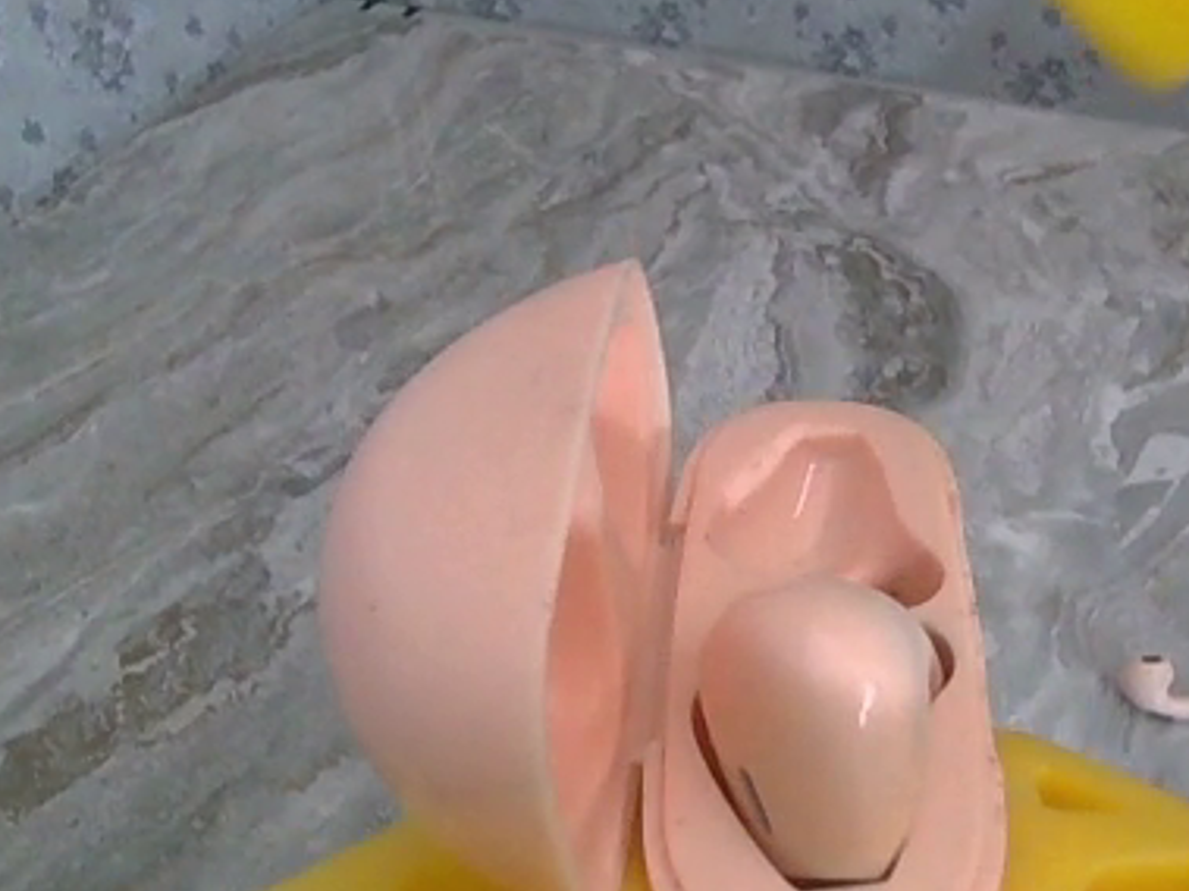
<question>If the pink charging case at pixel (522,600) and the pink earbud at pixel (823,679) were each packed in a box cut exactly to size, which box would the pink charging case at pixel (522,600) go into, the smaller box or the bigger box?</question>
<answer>the bigger box</answer>
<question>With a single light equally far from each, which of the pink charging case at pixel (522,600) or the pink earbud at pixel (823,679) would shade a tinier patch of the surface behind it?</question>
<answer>the pink earbud</answer>
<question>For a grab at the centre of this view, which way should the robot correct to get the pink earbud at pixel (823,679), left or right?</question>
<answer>right</answer>
